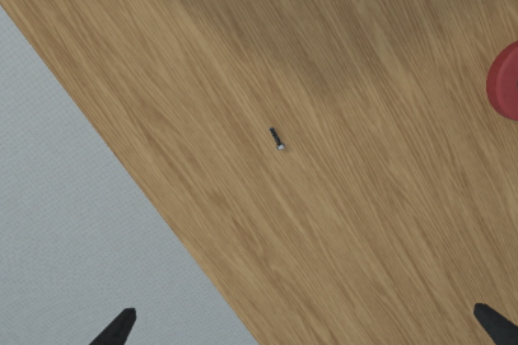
Shift the hand to face the surface at x=167, y=27: how much over and up or down, in meters? Answer in a sentence. Answer: To line the gripper up with the surface at x=167, y=27, it should move 0.114 metres to the left and 0.104 metres up.
The bolt: how far in front of the fingers, along the direction the hand points, in meters? Answer in a sentence. Answer: In the pointing direction, the distance still to close between the jaws and the bolt is 0.296 metres.
Guess how far the surface at x=167, y=27 is from the lens. Answer in meters. Answer in a sentence. Answer: From where the picture was taken, the surface at x=167, y=27 is about 0.363 metres away.
Check whether the end effector's approach axis comes within 0.028 metres of the bolt. Answer yes or no. Answer: yes
